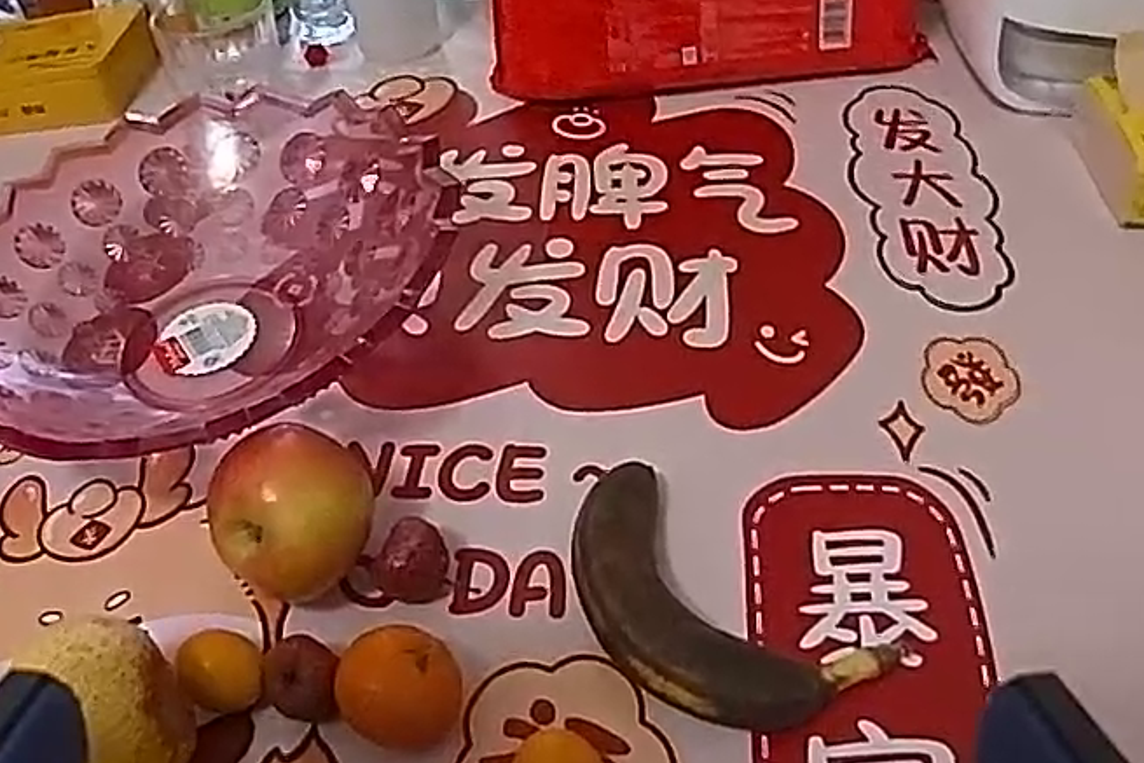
- If this image were a map with north pointing up, which of the red apple or the yellow pear would lie further north?
- the red apple
- Turn the image a quarter turn anticlockwise: which of the yellow pear or the red apple is then nearer the right-hand edge?
- the yellow pear
- Suppose the yellow pear is moved to where the dark banana now sits. Which way does it go in the image, right or left?
- right
- If the yellow pear is dragged toward the dark banana, which side of the yellow pear trails, right or left?
- left
- Would taping a card over the right half of the image leave the red apple mostly uncovered?
- yes
